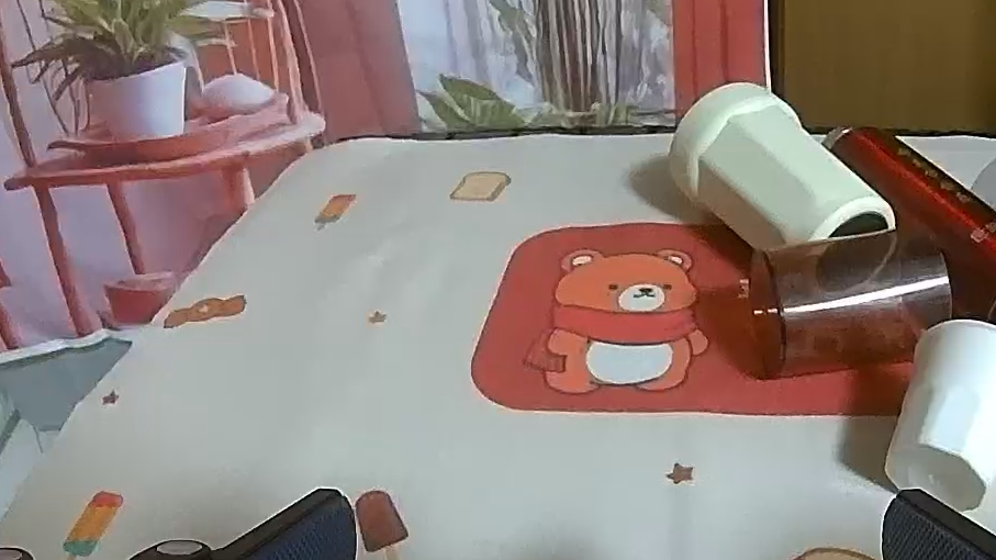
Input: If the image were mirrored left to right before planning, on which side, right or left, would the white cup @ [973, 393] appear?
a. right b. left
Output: b
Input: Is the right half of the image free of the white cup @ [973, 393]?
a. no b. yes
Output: a
